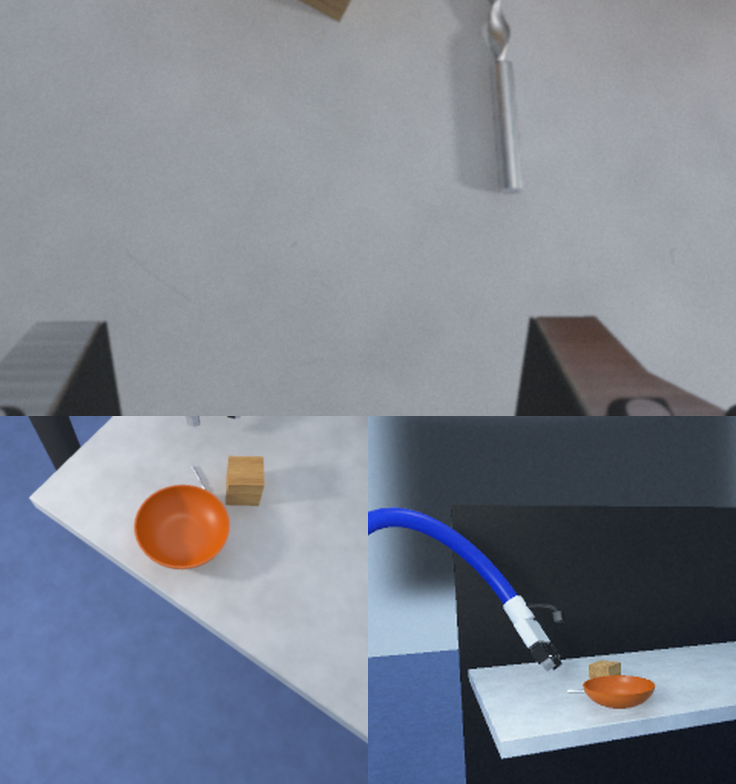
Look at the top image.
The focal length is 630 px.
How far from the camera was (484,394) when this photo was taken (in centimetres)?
14.4

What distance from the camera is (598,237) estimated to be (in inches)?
6.21

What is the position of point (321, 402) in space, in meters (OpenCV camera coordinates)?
(-0.010, 0.041, 0.134)

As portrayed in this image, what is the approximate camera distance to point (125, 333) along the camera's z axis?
0.412ft

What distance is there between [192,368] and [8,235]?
4.5 centimetres

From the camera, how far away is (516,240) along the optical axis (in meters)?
0.152

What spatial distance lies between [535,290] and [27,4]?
130 millimetres

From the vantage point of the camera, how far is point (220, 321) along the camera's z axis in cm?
13.1

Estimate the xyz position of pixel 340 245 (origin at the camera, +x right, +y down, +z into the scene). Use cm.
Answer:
(-0.6, 0.8, 14.0)

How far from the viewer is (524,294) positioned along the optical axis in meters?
0.150

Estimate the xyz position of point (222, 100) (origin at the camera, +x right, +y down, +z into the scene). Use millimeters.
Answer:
(-32, -24, 138)

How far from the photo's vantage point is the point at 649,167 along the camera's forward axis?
6.50 inches

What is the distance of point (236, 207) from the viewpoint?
135 mm

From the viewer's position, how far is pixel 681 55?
174mm
